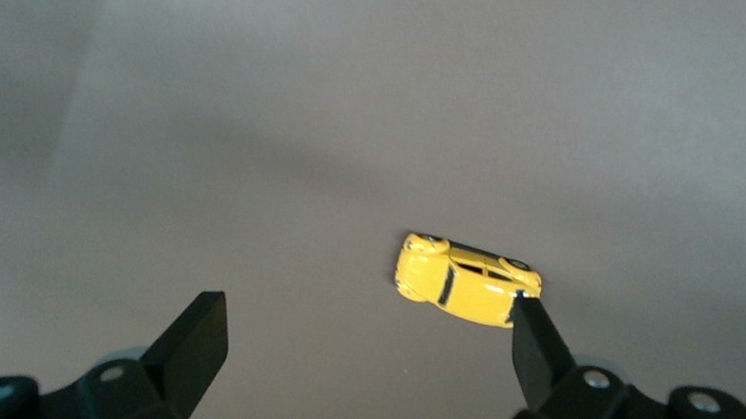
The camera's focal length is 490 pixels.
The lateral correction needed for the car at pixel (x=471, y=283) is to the right.
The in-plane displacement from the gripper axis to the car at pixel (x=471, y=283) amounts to 5.8cm to the right and 5.2cm down.
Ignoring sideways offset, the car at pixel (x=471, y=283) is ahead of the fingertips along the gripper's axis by 16.6cm.
